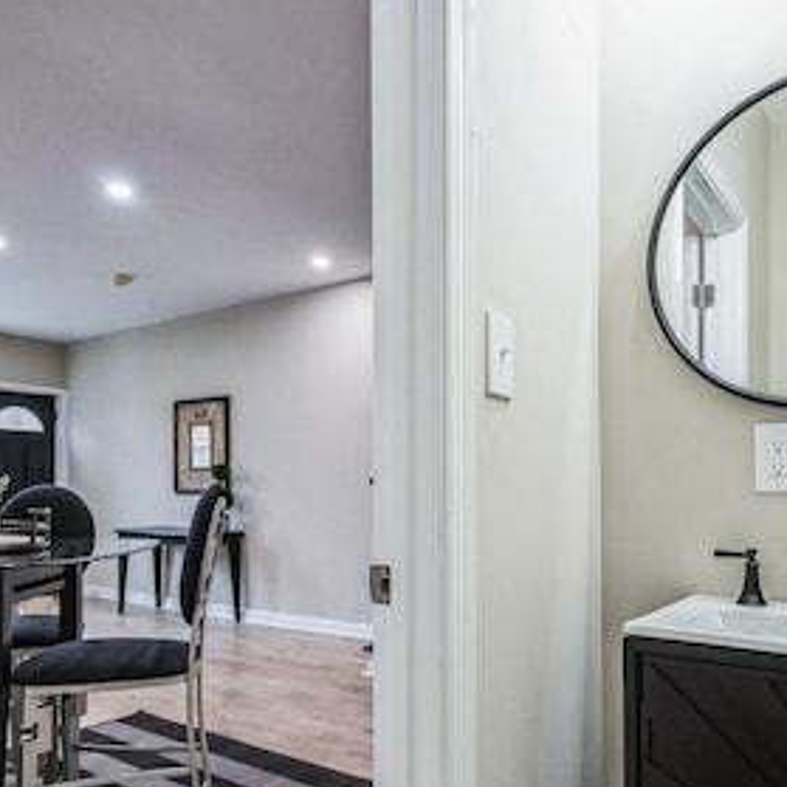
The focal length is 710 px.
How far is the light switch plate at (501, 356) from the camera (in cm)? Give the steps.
Endpoints: (500, 311), (500, 401)
Physical size ≈ 14.0 cm
Apparent size = 401 − 311 = 90 px
Depth = focal length × physical size ÷ apparent size = 710 × 14.0 ÷ 90 = 110.4 cm
